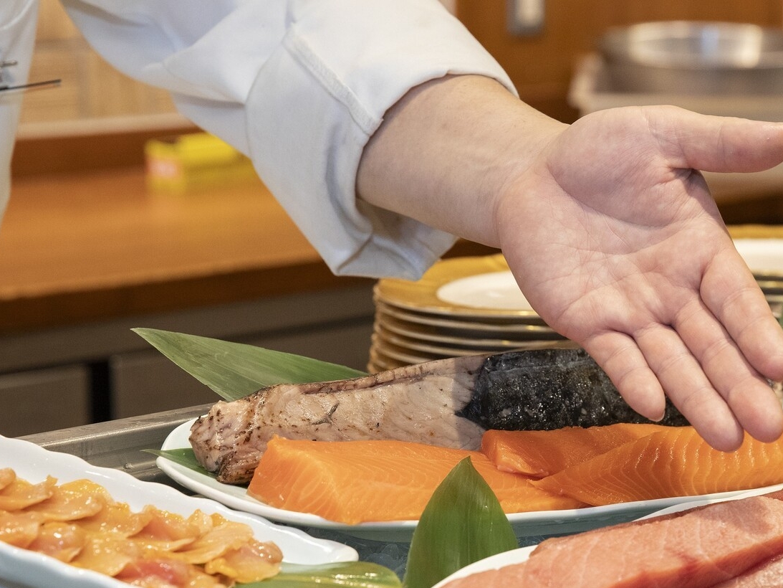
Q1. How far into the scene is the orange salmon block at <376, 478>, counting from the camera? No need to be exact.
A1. approximately 1.1 m

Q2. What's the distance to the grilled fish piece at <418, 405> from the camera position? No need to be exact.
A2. approximately 1.2 m

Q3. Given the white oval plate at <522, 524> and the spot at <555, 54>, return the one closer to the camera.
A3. the white oval plate at <522, 524>

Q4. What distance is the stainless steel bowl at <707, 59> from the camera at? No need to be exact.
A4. approximately 2.9 m

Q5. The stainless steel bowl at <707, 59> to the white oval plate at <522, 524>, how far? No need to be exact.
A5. approximately 1.9 m

